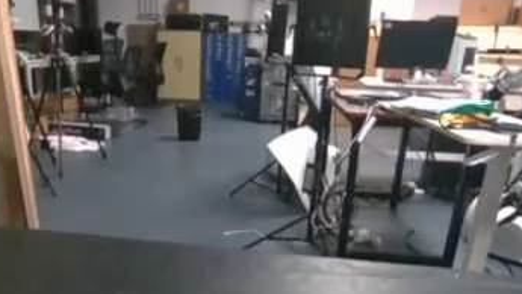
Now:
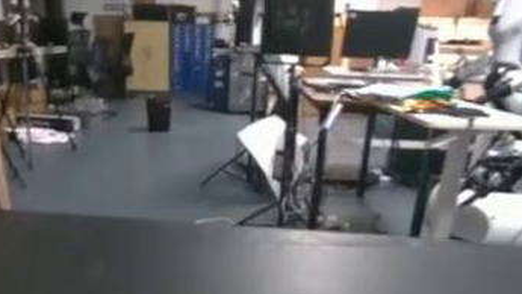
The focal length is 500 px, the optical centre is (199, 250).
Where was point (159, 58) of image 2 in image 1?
[191, 67]
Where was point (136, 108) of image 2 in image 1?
[167, 117]
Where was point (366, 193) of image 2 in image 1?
[400, 206]
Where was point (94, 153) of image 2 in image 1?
[124, 162]
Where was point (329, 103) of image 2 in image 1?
[362, 116]
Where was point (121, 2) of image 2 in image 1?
[155, 12]
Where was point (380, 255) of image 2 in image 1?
[410, 288]
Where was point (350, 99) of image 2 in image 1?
[384, 112]
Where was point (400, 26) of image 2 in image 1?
[437, 37]
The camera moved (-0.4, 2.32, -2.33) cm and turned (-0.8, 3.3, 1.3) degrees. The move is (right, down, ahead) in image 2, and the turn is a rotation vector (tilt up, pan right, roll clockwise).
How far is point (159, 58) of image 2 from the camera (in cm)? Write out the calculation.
In image 1: (191, 67)
Lens distortion: small
Corrected for the turn = (191, 67) rotated by (0.8, -3.3, -1.3) degrees = (158, 59)
Parallax in x = 158 - 159 = -1 px, too small to triangulate
Estimated depth ≈ 713.2 cm
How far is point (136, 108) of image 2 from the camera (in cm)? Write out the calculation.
In image 1: (167, 117)
Lens distortion: small
Corrected for the turn = (167, 117) rotated by (0.8, -3.3, -1.3) degrees = (135, 110)
Parallax in y = 110 - 108 = 2 px, too small to triangulate
Estimated depth ≈ 652.3 cm
